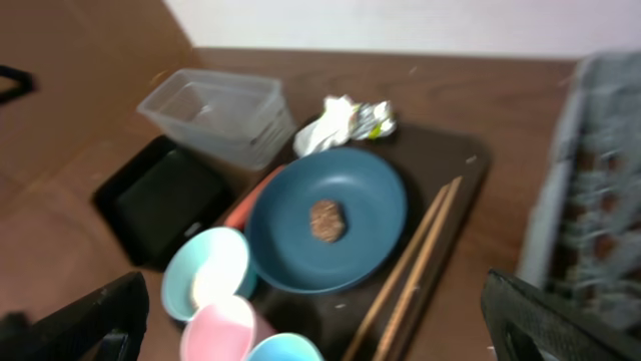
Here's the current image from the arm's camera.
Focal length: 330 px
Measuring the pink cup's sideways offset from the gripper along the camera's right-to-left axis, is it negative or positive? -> positive
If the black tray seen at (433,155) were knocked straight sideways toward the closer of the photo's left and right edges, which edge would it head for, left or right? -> right
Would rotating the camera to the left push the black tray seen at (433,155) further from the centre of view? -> yes
